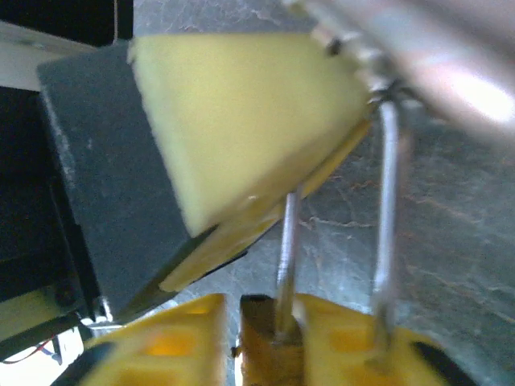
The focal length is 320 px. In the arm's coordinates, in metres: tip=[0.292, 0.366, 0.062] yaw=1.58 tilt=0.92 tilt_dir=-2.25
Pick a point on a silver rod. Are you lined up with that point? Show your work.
Silver rod: at (285, 322)
Spot straight below the gripper: (337, 286)
Offset right in the image ≈ 0.018 m (measured in the arm's xy plane; from this camera angle, the point appears left of the landing spot)
Offset up in the image ≈ 0.003 m
Image right, in the arm's axes = (cos(yaw), sin(yaw)) = (cos(1.58), sin(1.58)) = (-0.009, 1.000)
Image up, in the arm's axes = (-sin(yaw), cos(yaw)) = (-1.000, -0.009)
Move = offset right * image right + offset up * image up = 0.018 * (-0.009, 1.000) + 0.003 * (-1.000, -0.009) = (-0.003, 0.018) m
Target = tip + move = (0.292, 0.366) + (-0.003, 0.018) = (0.289, 0.384) m
Distance to move = sqrt((-0.003)^2 + 0.018^2) = 0.018 m
Lined up (within 0.02 m)? 0.018 < 0.02, so yes
